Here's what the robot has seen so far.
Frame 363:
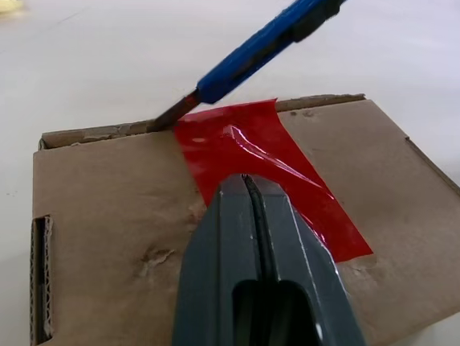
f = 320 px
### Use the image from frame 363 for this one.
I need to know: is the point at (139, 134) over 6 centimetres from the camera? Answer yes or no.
Yes

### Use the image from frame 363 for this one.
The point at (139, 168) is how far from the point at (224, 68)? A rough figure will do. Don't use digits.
Five centimetres

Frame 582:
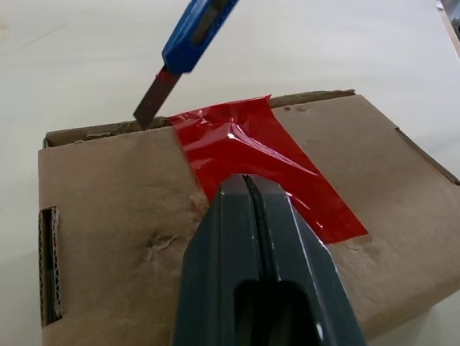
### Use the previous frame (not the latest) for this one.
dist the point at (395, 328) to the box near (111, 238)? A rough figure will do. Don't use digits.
Nine centimetres

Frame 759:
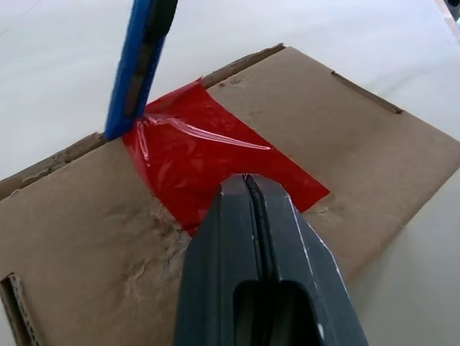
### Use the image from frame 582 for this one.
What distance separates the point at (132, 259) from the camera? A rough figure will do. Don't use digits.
Nine centimetres

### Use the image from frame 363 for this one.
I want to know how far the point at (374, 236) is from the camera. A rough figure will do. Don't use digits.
Eleven centimetres

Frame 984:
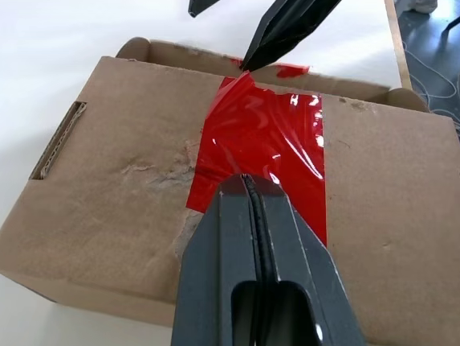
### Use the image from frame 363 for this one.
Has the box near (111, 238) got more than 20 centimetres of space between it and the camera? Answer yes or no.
No

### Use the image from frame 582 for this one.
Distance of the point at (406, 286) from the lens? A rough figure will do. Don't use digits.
Ten centimetres

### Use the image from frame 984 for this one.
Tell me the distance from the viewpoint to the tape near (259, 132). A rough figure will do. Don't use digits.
Thirteen centimetres

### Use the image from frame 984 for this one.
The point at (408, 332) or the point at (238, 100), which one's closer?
The point at (408, 332)

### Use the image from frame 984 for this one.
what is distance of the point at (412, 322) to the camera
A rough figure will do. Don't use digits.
Ten centimetres

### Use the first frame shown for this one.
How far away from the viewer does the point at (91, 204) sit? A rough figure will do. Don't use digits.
Ten centimetres

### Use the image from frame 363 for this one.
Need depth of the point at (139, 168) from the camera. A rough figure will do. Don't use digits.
Eleven centimetres

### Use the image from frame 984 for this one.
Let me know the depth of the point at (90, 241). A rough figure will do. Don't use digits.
Ten centimetres

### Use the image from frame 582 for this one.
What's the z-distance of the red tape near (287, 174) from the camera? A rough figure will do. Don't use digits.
Twelve centimetres

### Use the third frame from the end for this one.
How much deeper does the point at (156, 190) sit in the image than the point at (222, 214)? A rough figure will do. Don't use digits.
Four centimetres

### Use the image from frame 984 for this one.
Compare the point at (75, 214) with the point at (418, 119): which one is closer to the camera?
The point at (75, 214)

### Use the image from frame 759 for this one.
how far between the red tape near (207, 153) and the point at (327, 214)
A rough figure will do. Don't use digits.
Five centimetres

